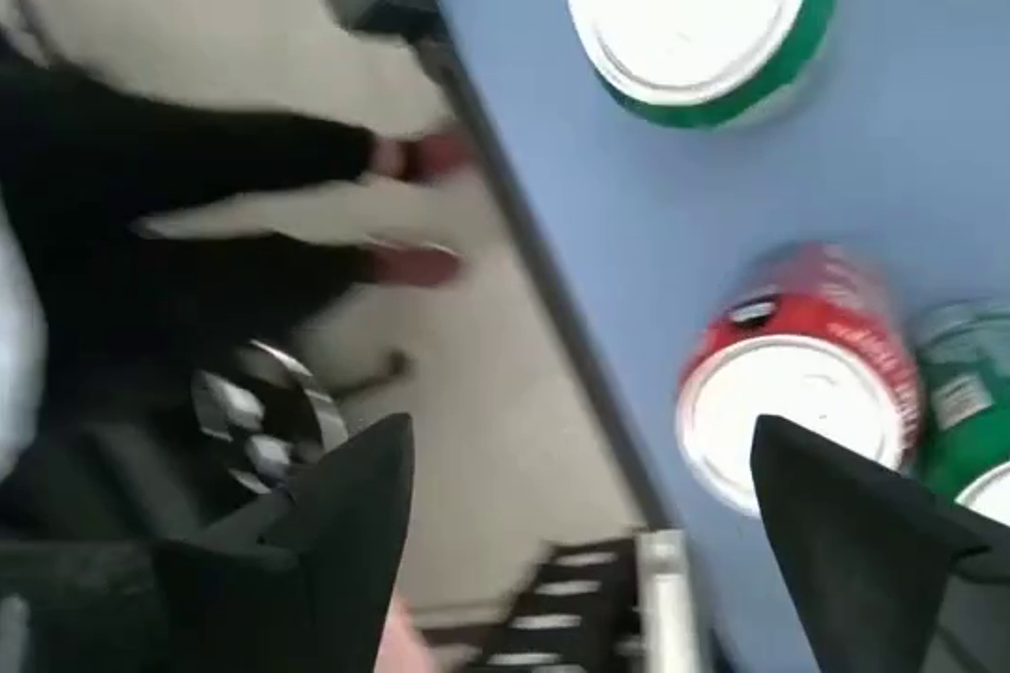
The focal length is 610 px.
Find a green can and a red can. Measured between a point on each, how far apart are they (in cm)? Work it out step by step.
Green can: pixel (700, 62), depth ≈ 12.8 cm
Red can: pixel (803, 357), depth ≈ 14.4 cm
Offset in the image plane ≈ 6.9 cm
Depth offset = 14.4 - 12.8 = 1.6 cm
Distance = √(offset in the image plane² + depth offset²) = √(6.9² + 1.6²) = 7.1 cm
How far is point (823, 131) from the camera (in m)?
0.230
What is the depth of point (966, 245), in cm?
21.8
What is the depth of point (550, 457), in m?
1.294
